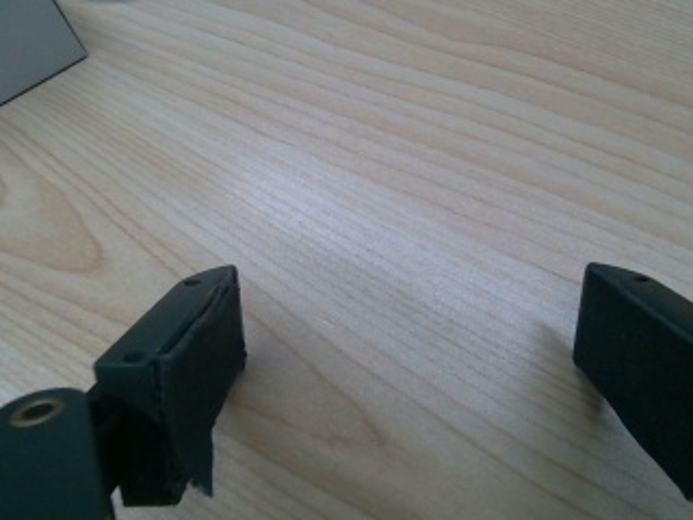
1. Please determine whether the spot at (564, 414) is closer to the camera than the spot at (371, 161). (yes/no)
Yes.
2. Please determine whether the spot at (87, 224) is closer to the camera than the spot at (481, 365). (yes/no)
No.
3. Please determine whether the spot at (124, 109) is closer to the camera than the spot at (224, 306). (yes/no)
No.
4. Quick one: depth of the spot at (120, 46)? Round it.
About 0.16 metres.
